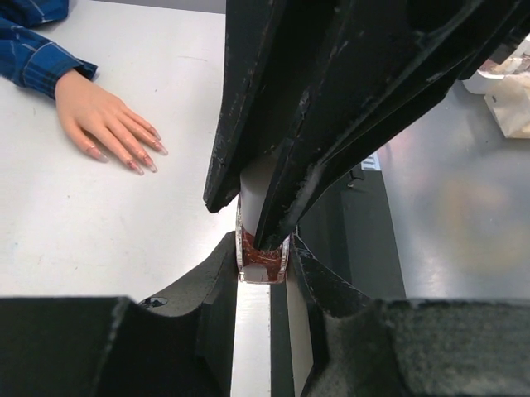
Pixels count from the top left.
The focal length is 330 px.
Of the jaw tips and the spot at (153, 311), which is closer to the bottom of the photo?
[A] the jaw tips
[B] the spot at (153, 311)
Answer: [B]
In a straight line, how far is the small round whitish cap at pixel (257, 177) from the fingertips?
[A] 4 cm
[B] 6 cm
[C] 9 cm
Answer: [B]
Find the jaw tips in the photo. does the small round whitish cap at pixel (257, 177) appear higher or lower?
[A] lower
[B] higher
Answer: [B]
